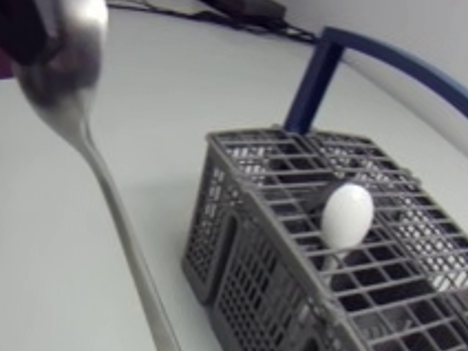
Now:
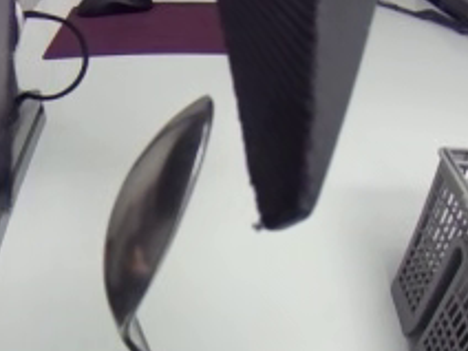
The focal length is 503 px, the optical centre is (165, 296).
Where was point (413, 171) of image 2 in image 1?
[189, 162]
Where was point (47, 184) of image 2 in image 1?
out of view
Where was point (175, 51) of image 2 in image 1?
out of view
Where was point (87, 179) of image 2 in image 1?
out of view
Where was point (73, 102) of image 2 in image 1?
out of view
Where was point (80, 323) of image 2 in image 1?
out of view
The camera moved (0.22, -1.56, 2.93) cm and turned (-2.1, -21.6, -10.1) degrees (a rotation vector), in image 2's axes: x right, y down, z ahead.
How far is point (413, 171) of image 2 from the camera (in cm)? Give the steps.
Same point in image 1: (189, 162)
Lens distortion: too large to triangulate
Depth ≈ 43.6 cm
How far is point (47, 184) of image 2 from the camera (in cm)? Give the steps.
Same point in image 1: out of view, so can't triangulate
Depth ≈ 42.4 cm
